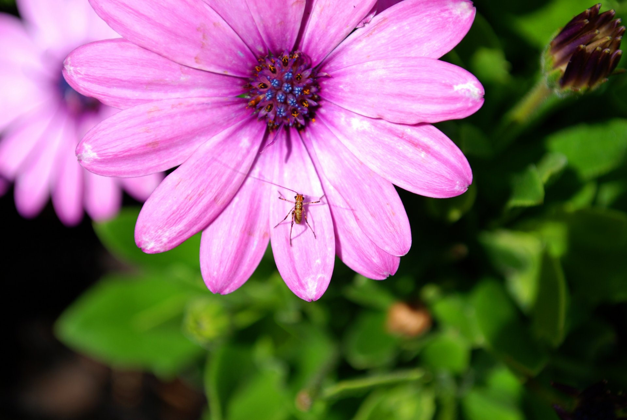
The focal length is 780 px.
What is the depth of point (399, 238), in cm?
10.9
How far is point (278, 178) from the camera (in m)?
0.117
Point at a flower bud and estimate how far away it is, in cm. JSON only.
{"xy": [584, 51], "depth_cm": 11.0}
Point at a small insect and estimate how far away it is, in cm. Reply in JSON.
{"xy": [297, 212], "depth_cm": 11.2}
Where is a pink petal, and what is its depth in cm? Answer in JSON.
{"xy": [140, 75], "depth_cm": 10.7}
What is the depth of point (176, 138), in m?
0.110
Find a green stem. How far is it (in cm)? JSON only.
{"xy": [371, 383], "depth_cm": 12.9}
